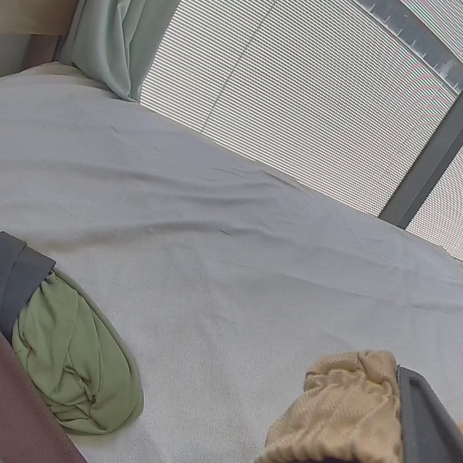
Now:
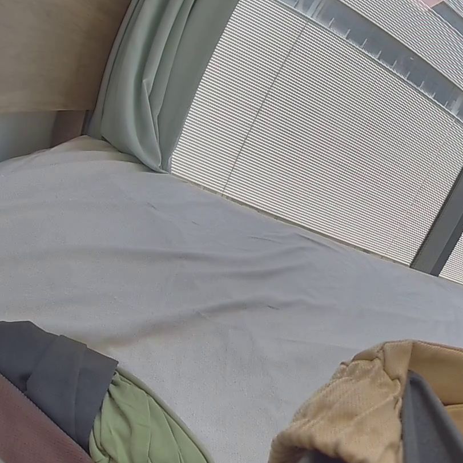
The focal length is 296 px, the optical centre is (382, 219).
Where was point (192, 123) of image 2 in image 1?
[165, 54]
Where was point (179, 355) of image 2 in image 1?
[120, 264]
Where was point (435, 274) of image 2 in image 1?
[402, 227]
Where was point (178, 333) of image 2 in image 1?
[122, 245]
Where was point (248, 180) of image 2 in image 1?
[218, 115]
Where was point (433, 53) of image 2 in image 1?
[421, 6]
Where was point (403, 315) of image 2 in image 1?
[362, 260]
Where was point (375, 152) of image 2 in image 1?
[352, 99]
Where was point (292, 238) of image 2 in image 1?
[257, 176]
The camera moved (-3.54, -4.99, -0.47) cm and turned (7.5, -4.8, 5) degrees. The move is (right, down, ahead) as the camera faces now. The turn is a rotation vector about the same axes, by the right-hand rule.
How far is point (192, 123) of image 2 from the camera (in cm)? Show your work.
Same point in image 1: (165, 54)
Lens distortion: too large to triangulate
Depth ≈ 94.0 cm
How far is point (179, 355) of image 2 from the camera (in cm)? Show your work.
Same point in image 1: (120, 264)
Lens distortion: too large to triangulate
Depth ≈ 31.0 cm
